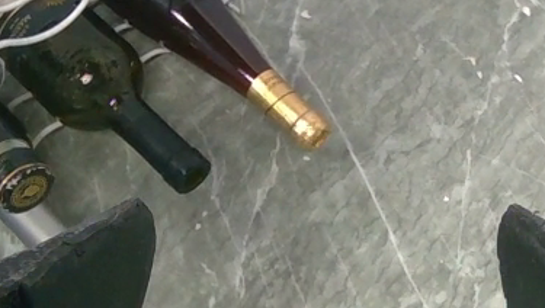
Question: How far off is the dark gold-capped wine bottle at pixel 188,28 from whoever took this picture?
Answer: approximately 47.6 cm

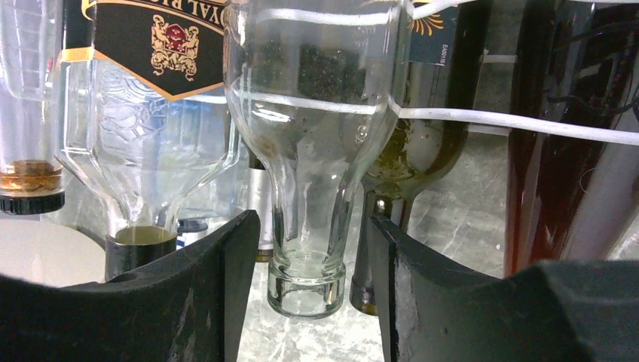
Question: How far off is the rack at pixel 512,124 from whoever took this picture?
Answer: approximately 10.4 cm

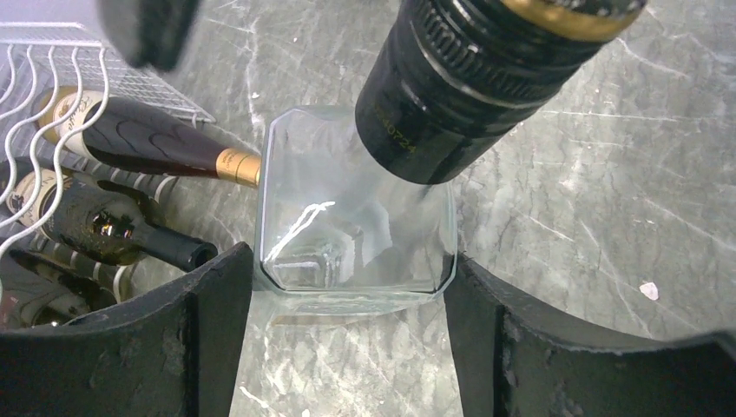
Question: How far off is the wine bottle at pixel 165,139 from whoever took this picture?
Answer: approximately 35.0 cm

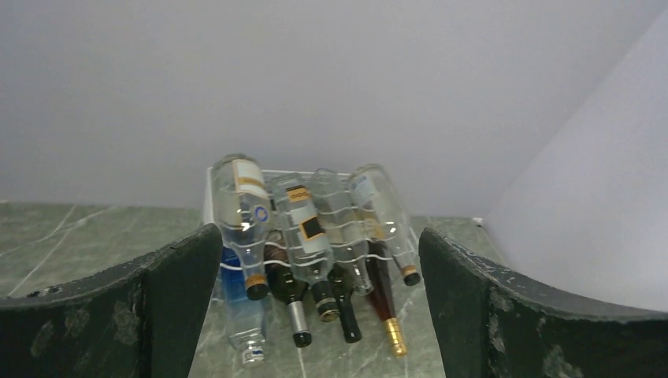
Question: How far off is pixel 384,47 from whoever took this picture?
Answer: approximately 59.0 cm

